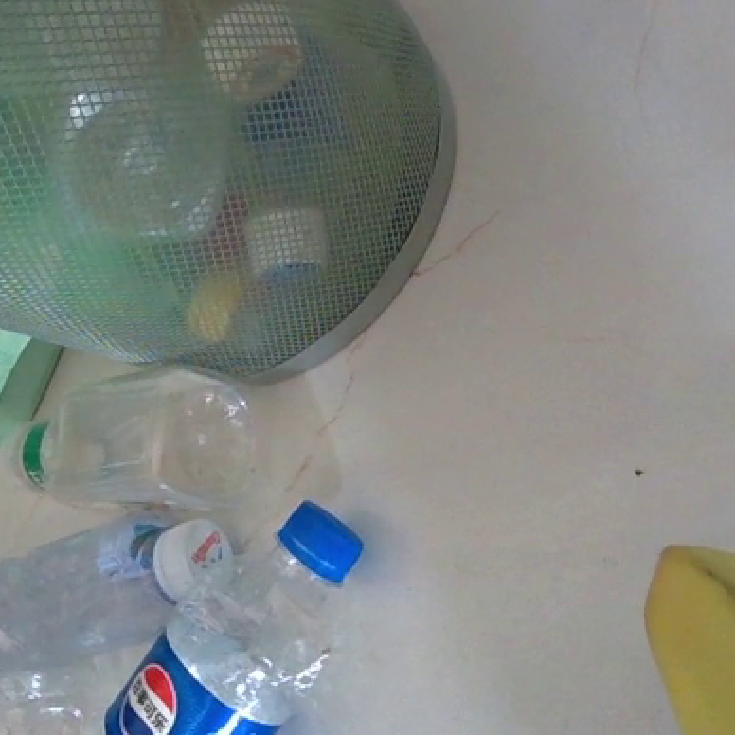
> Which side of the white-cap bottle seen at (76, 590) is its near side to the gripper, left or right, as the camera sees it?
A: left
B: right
B
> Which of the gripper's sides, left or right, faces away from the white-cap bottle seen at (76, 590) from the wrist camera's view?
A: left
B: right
B
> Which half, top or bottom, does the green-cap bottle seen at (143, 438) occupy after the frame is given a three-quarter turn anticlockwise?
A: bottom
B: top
B
